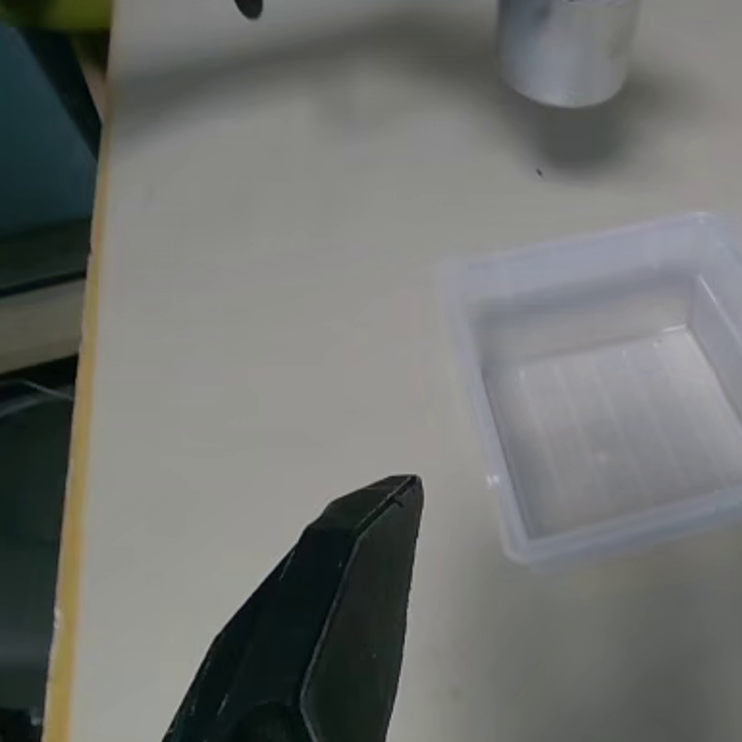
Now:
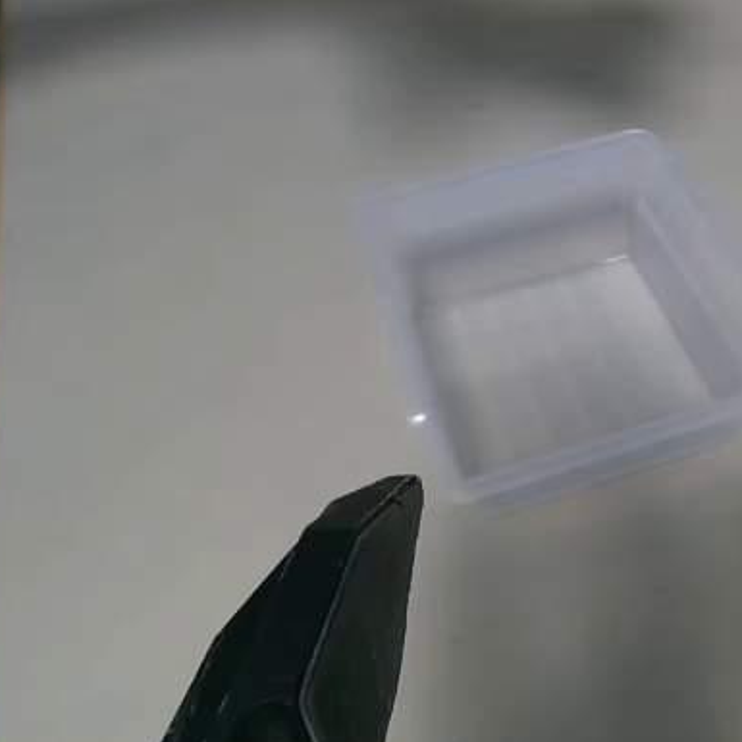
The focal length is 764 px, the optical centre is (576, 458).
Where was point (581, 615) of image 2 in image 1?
[636, 676]
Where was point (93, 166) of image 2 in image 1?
[187, 216]
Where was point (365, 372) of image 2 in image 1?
[436, 429]
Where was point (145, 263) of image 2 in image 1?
[233, 312]
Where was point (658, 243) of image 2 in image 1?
[716, 317]
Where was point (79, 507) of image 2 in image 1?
[171, 545]
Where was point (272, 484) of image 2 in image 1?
hidden
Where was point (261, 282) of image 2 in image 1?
[340, 336]
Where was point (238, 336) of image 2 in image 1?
[318, 387]
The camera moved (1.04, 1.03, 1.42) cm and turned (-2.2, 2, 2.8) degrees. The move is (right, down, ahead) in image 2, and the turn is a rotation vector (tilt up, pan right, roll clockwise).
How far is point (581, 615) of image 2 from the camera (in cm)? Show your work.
Same point in image 1: (636, 676)
Lens distortion: small
Without the rotation = (636, 676) rotated by (2.2, -2, -2.8) degrees = (618, 642)
Disparity in x = 618 - 581 = 37 px
Pixels from centre = 618 - 576 = 42 px
Depth = (focal length * move right - pixels from centre * move ahead) / disparity = (764 * 1.04 - 42 * 1.42) / 37 = (794.56 - 59.64) / 37 = 734.92 / 37 = 19.9 cm
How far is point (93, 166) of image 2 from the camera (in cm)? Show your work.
Same point in image 1: (187, 216)
Lens distortion: small
Without the rotation = (187, 216) rotated by (2.2, -2, -2.8) degrees = (135, 199)
Disparity in x = 135 - 93 = 42 px
Pixels from centre = 135 - 576 = -441 px
Depth = (focal length * move right - pixels from centre * move ahead) / disparity = (764 * 1.04 - (-441) * 1.42) / 42 = (794.56 - (-626.22)) / 42 = 1420.78 / 42 = 33.8 cm
